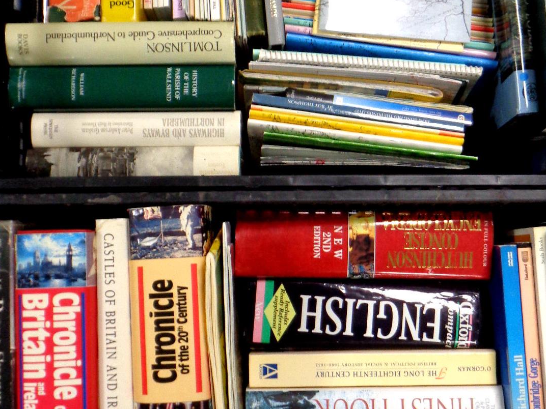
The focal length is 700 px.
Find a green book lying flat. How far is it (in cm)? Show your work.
Pixel: (123, 88)
Opposite edges: (9, 88), (233, 86)
Span in pixels = sqrt((233 - 9)^2 + (88 - 86)^2) = 224 px
True span: about 20.6 cm
Depth = focal length * true span / span in pixels = 700 * 20.6 / 224 = 64.4 cm
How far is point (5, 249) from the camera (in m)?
0.616
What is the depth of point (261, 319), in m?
0.670
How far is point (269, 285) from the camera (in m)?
0.672
